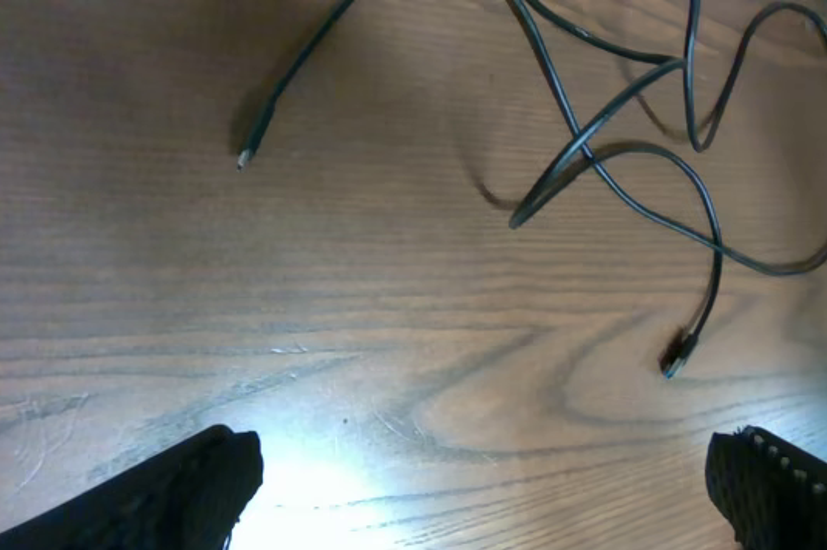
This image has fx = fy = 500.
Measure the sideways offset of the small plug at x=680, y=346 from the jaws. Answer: 0.136 metres to the right or so.
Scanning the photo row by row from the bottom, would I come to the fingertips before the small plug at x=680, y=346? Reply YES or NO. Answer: YES.
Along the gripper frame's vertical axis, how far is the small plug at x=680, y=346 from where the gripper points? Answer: Go 0.126 metres down.
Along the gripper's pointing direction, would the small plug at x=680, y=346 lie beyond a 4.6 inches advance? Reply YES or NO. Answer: YES
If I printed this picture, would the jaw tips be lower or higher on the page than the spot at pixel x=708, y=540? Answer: The jaw tips are higher in the picture.
